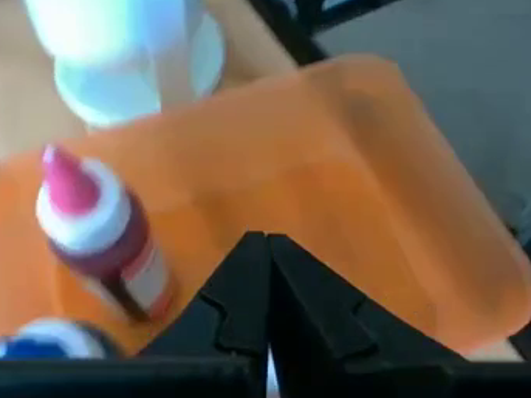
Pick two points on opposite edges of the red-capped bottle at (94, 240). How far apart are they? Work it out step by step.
Actual size ≈ 3.0 cm
Endpoints: (69, 266), (136, 199)
Size in the image = √((136 - 69)² + (266 - 199)²) = 95 px
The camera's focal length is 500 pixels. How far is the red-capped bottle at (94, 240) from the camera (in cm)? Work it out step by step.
Distance = focal length · actual size / size in the image = 500 · 3.0 / 95 = 15.8 cm
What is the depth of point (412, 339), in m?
0.063
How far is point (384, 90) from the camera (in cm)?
21.7
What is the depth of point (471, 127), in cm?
114.3
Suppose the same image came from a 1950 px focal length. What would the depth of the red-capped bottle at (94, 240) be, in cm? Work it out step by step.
Distance = focal length · actual size / size in the image = 1950 · 3.0 / 95 = 61.6 cm
